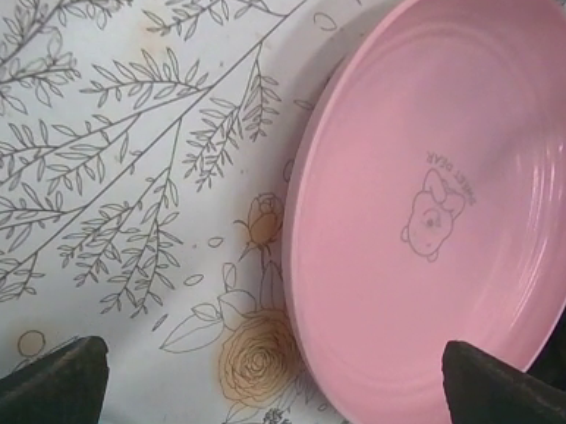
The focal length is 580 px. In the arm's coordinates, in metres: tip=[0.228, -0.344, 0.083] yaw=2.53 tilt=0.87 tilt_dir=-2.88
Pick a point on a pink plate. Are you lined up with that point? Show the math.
Pink plate: at (445, 182)
Spot straight below the gripper: (162, 297)
Offset right in the picture ≈ 0.137 m
Offset up in the picture ≈ 0.034 m
Picture right, in the arm's axes = (cos(yaw), sin(yaw)) = (cos(2.53), sin(2.53)) = (-0.819, 0.574)
Picture up, in the arm's axes = (-sin(yaw), cos(yaw)) = (-0.574, -0.819)
Move = offset right × picture right + offset up × picture up = 0.137 × (-0.819, 0.574) + 0.034 × (-0.574, -0.819) = (-0.132, 0.051) m
New position = tip + move = (0.228, -0.344) + (-0.132, 0.051) = (0.096, -0.293) m
Distance to move = √((-0.132)² + 0.051²) = 0.142 m
Lined up (within 0.02 m)? 0.142 ≥ 0.02, so no
